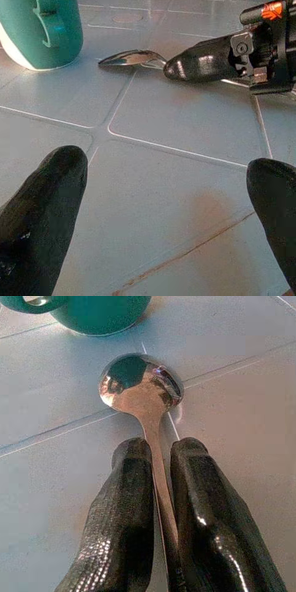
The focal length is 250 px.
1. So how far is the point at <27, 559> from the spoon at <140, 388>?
I'd say 8.9 centimeters.
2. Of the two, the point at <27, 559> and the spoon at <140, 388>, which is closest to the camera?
The point at <27, 559>, it seems.
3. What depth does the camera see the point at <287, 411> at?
11.5 centimeters.
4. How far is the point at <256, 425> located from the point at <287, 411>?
I'd say 1.7 centimeters.
